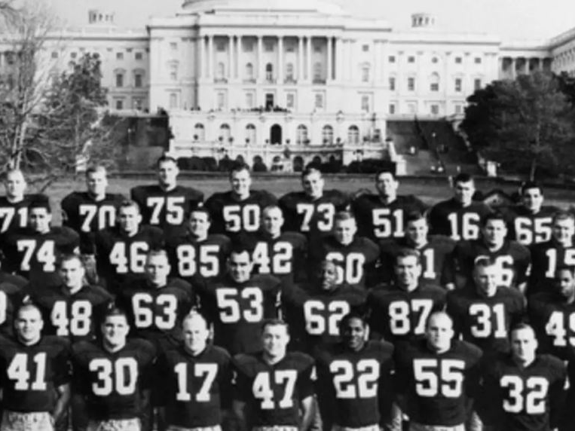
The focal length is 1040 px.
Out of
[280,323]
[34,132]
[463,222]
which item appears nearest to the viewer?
[280,323]

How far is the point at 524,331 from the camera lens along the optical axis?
7663mm

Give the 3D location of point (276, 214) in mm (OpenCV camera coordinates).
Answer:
(-104, -11, 10265)

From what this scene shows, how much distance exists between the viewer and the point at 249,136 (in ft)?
252

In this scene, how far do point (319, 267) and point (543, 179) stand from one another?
144ft

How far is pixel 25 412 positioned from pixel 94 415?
1.79 feet

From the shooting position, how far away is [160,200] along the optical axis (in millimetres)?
11216

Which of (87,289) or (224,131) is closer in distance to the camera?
(87,289)

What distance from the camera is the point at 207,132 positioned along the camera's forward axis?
7526 centimetres

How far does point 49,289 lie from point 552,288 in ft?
14.9

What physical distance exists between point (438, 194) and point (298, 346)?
113 feet

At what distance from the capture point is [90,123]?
31.2 meters

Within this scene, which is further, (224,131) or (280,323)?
(224,131)

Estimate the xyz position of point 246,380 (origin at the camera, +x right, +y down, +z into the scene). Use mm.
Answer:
(-314, 1277, 8020)

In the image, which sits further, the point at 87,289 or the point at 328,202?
the point at 328,202

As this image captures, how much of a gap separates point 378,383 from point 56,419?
259 cm

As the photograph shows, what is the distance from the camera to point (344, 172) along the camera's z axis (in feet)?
175

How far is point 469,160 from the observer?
209ft

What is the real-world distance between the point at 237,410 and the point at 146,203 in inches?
143

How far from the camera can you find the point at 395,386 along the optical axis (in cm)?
827

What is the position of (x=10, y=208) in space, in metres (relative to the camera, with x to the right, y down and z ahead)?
(-2.88, -0.07, 10.86)

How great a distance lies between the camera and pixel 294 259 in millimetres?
10666

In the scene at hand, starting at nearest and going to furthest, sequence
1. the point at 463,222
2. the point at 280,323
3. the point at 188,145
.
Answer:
the point at 280,323, the point at 463,222, the point at 188,145
